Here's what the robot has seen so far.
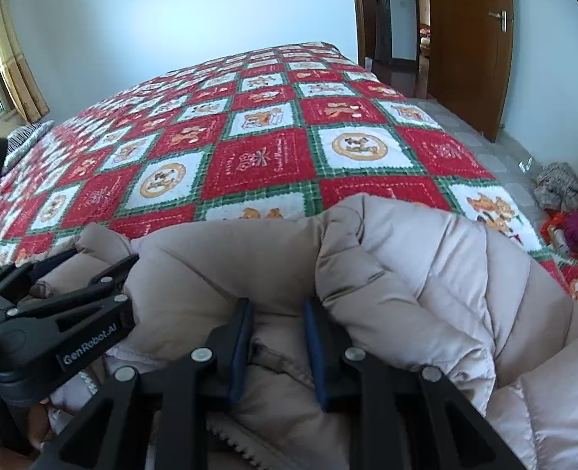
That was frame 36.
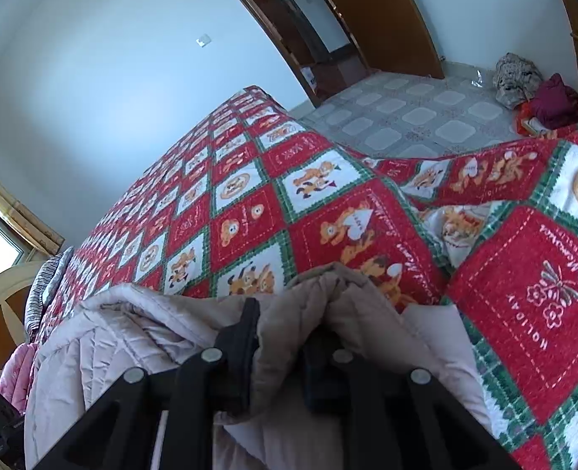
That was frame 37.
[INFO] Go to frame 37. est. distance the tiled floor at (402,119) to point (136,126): 74 in.
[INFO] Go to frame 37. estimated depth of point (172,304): 6 in.
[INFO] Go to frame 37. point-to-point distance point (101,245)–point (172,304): 32 in.
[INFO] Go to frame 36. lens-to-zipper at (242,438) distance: 3 in.
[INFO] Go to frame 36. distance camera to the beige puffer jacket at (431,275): 4 in.
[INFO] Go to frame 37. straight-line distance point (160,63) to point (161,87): 8 in.
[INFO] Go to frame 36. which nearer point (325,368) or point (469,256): Point (325,368).
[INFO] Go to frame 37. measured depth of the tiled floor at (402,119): 50 in.
